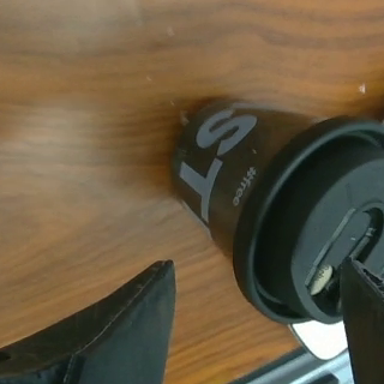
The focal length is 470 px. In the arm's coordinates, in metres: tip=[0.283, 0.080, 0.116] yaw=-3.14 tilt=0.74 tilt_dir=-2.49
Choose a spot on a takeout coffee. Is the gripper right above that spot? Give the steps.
Takeout coffee: pixel (276, 200)
Where the gripper would land: (126, 170)
Offset right in the image ≈ 0.019 m
Offset up in the image ≈ 0.014 m, ignoring height (the point only appears below the landing spot because of the viewpoint)
Image right, in the arm's axes = (cos(yaw), sin(yaw)) = (cos(-3.14), sin(-3.14)) = (-1.000, -0.002)
Image up, in the arm's axes = (-sin(yaw), cos(yaw)) = (0.002, -1.000)
Move = offset right × image right + offset up × image up = 0.019 × (-1.000, -0.002) + 0.014 × (0.002, -1.000) = (-0.019, -0.014) m
Goal = tip + move = (0.283, 0.080) + (-0.019, -0.014) = (0.264, 0.066) m
Distance to move = √((-0.019)² + (-0.014)²) = 0.024 m
Lined up (within 0.02 m)? 0.024 ≥ 0.02, so no
